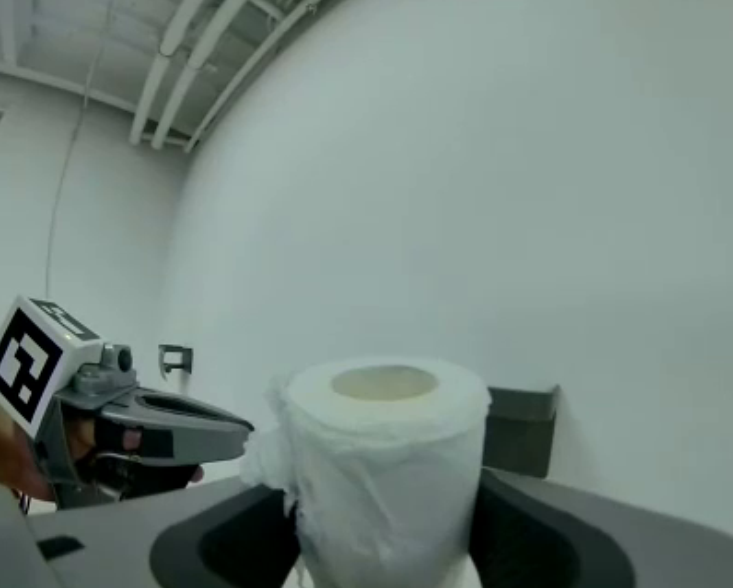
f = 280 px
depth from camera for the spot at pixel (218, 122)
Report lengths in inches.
65.0 inches
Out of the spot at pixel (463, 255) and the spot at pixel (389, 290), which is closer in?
the spot at pixel (463, 255)
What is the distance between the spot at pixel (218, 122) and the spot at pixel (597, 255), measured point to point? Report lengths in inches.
86.3 inches
